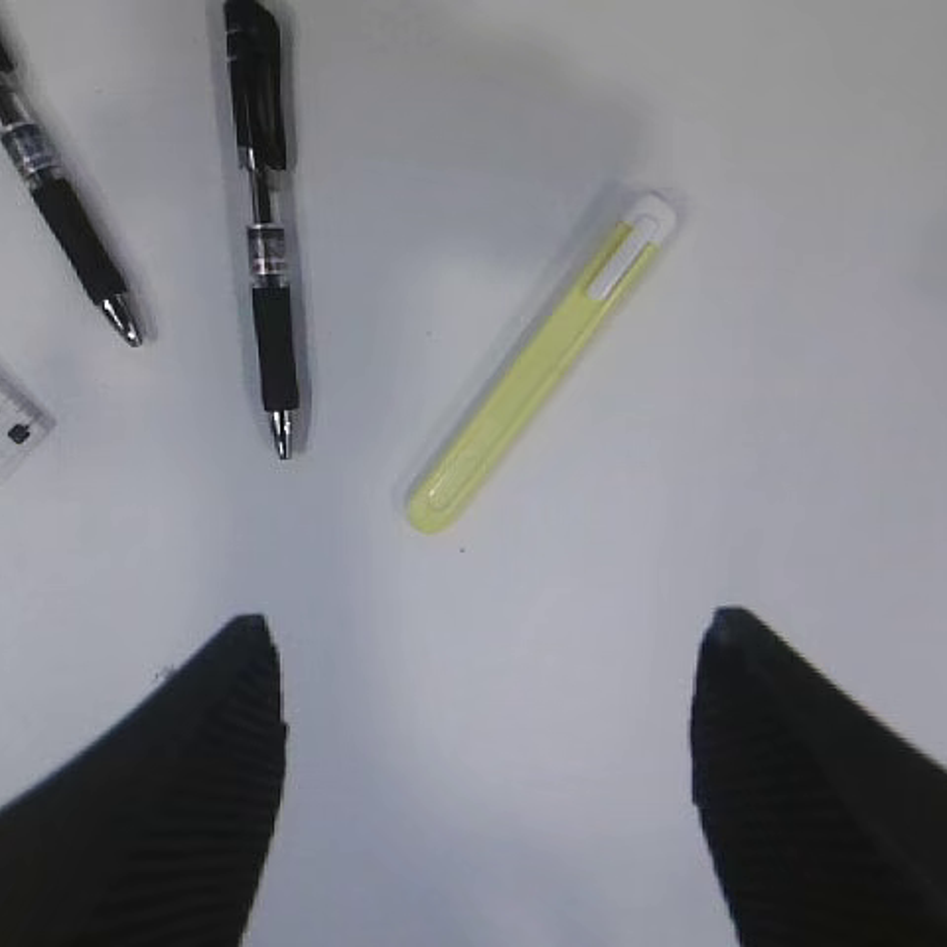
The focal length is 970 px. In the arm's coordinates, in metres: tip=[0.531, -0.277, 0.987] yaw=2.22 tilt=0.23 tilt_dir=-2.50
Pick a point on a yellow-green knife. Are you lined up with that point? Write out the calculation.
Yellow-green knife: pixel (541, 365)
Going straight down, the gripper lands at: (472, 395)
Error right in the picture ≈ 0.022 m
Error up in the picture ≈ 0.011 m
Picture right, in the arm's axes = (cos(yaw), sin(yaw)) = (cos(2.22), sin(2.22)) = (-0.605, 0.797)
Picture up, in the arm's axes = (-sin(yaw), cos(yaw)) = (-0.797, -0.605)
Move = error right × picture right + error up × picture up = 0.022 × (-0.605, 0.797) + 0.011 × (-0.797, -0.605) = (-0.022, 0.011) m
Goal = tip + move = (0.531, -0.277) + (-0.022, 0.011) = (0.509, -0.266) m
Distance to move = √((-0.022)² + 0.011²) = 0.025 m
Lined up (within 0.02 m)? 0.025 ≥ 0.02, so no
